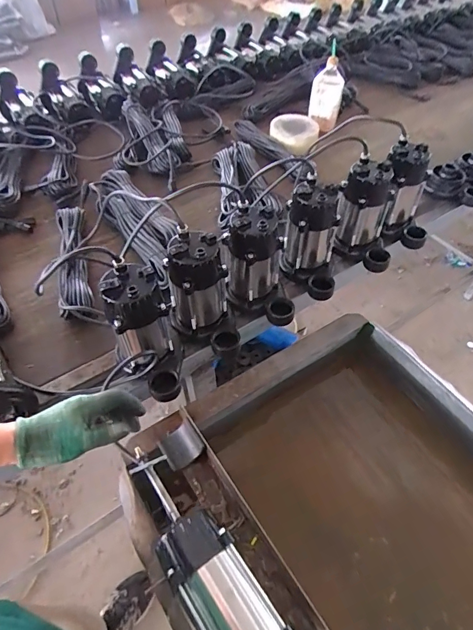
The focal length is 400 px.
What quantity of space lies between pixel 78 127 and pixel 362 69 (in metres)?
0.986

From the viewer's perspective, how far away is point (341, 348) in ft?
2.726

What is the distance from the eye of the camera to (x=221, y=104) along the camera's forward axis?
136.8 cm

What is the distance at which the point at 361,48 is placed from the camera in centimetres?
153.0

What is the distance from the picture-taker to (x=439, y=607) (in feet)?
2.192

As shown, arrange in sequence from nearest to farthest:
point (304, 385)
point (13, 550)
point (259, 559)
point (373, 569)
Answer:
1. point (259, 559)
2. point (373, 569)
3. point (304, 385)
4. point (13, 550)

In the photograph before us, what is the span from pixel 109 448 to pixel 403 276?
1.481 metres

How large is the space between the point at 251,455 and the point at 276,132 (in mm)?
882

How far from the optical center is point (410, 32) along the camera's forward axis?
1620 millimetres

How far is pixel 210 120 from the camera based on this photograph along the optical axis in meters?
1.338

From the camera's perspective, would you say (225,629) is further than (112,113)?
No

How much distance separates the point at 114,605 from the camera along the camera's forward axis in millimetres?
1094

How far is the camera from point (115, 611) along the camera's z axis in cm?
107.7

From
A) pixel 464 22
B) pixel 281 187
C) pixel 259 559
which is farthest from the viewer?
pixel 464 22

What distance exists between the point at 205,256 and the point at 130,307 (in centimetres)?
14.7

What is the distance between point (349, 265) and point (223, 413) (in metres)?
0.450

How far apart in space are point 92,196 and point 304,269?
59.8 cm

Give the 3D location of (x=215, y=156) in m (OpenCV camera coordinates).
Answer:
(-0.058, -0.443, 1.126)

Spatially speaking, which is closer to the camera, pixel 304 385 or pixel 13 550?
pixel 304 385

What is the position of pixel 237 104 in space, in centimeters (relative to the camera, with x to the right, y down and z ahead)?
(0.4, -71.4, 136.5)

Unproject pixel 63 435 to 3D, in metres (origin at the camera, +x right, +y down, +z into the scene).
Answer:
(-0.201, 0.141, 0.468)

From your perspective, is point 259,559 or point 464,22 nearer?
point 259,559

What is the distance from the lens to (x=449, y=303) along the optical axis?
1774 mm
